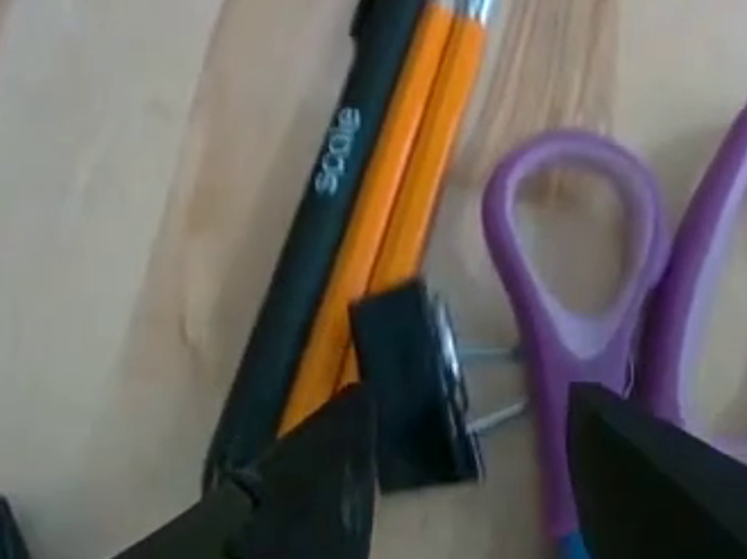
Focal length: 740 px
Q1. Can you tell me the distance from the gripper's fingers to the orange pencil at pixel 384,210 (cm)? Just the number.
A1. 4.8

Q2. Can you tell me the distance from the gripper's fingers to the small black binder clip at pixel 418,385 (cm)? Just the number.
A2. 1.7

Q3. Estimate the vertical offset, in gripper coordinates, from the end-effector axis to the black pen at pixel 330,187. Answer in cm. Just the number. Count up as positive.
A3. 2.7

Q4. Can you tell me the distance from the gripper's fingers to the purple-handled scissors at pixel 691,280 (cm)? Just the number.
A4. 4.8

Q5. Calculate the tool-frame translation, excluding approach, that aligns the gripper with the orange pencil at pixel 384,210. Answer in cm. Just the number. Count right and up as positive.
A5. [-1.7, 2.3]

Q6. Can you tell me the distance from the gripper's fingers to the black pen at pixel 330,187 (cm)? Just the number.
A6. 5.4

